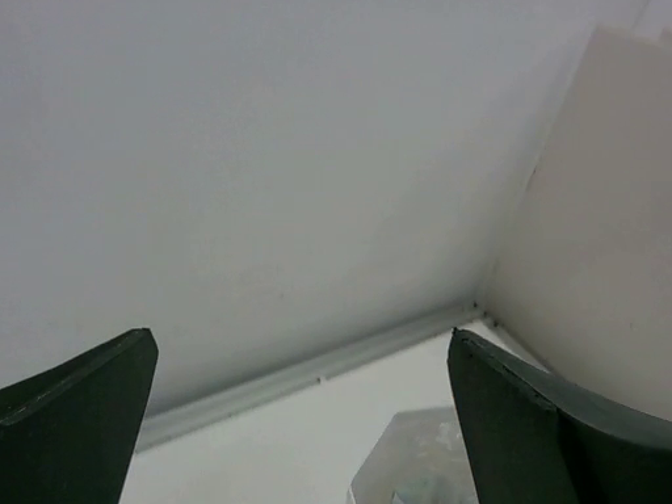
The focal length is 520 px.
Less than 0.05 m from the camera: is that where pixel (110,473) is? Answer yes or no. No.
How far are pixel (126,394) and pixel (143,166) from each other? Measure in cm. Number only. 44.8
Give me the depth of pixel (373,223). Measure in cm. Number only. 79.5
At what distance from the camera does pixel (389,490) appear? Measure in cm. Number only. 47.9
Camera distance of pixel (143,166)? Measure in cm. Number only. 53.1
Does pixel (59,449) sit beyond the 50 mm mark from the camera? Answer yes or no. Yes.
